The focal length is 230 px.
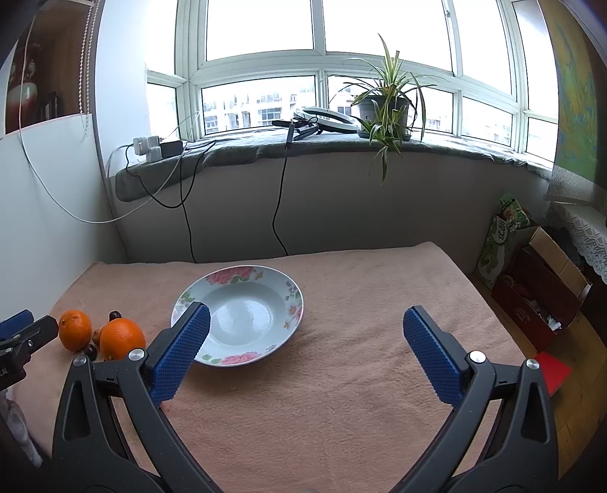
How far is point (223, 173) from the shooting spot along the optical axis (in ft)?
1.603

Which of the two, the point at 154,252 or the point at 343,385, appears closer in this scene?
the point at 343,385

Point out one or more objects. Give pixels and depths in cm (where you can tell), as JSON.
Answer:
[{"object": "empty floral plate", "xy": [292, 299], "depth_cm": 30.2}, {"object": "potted plant", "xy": [383, 106]}, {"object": "oranges", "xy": [75, 329]}]

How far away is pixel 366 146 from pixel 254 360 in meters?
0.473

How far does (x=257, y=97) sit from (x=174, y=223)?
3.056 feet

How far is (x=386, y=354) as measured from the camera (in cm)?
23.8

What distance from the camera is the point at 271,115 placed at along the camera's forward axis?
1159 mm

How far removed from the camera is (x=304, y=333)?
28.0 centimetres

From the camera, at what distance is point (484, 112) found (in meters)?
1.107

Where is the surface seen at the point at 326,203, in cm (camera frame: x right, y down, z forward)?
(5.1, -8.5, 53.9)

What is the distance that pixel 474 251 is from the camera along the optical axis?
66.2 centimetres

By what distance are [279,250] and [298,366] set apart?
0.369 m

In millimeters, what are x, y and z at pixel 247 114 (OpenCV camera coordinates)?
(-322, -698, 1143)

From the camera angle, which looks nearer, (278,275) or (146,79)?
(278,275)

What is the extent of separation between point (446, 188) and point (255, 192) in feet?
1.636

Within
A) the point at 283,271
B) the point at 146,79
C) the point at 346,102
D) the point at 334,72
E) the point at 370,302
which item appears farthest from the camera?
the point at 346,102

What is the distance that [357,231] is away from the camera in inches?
22.94

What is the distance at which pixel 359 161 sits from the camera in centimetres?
50.2
